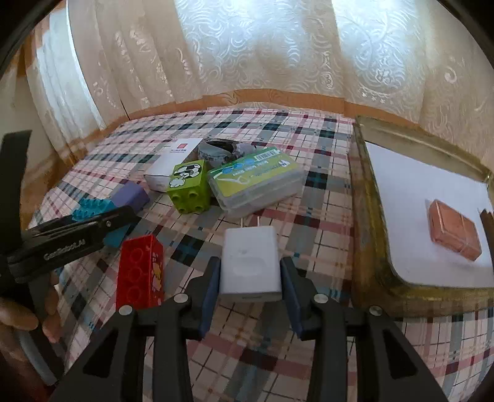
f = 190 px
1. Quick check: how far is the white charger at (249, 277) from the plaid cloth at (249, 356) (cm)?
Looks like 5.1 cm.
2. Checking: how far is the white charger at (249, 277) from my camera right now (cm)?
I'd say 10.3 cm.
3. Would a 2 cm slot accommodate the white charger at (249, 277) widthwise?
Nope.
